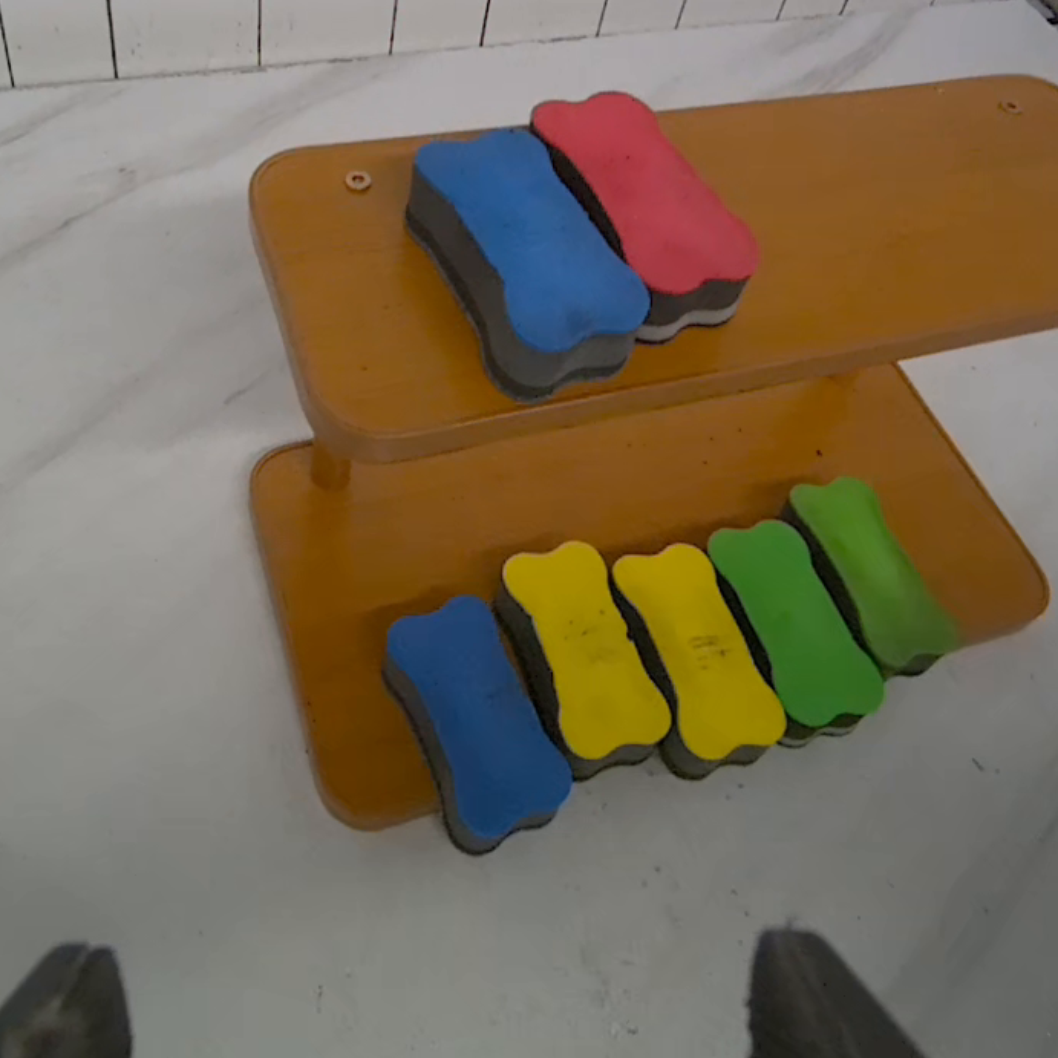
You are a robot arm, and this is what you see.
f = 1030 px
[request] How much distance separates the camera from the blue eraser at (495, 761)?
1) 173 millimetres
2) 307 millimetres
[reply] 2
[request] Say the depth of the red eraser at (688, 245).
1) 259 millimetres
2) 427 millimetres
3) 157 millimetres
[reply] 1
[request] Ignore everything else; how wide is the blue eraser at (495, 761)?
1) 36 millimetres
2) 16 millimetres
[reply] 1
